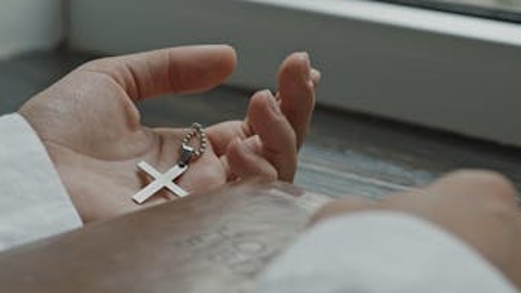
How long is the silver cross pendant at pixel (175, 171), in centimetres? I'd guess 4.9 centimetres.
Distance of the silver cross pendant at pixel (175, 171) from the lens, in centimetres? Somewhere near 91.0 centimetres.
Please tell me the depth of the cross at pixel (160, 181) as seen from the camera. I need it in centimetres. Somewhere near 90.0 centimetres.
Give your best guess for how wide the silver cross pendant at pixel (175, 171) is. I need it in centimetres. Something like 2.9 centimetres.
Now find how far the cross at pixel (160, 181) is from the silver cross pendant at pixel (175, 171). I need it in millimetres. I get 13 millimetres.
